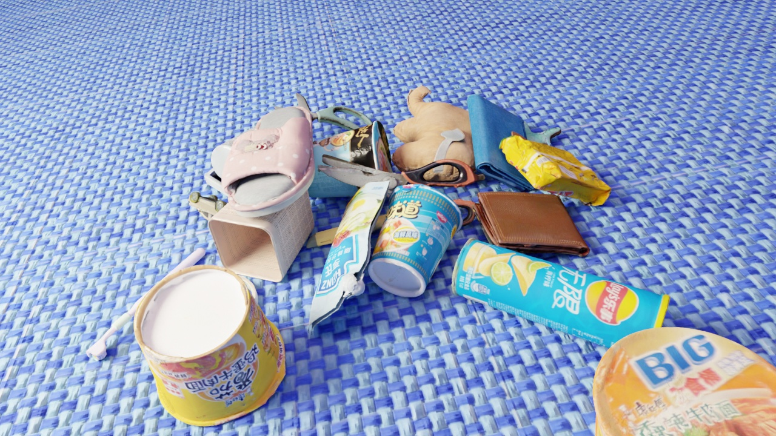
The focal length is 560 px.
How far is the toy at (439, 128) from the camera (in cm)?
85.1
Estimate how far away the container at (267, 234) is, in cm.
71.9
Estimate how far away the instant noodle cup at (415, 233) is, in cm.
66.5
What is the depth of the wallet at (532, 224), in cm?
69.4
